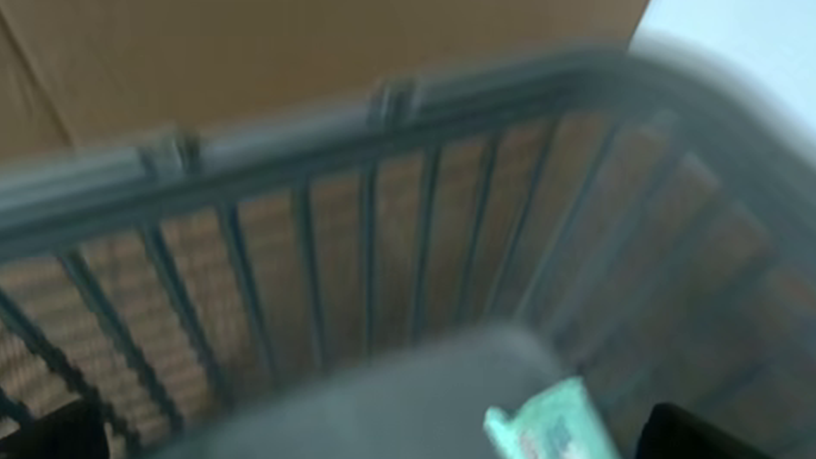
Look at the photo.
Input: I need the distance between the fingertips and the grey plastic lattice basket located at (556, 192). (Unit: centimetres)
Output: 27.0 centimetres.
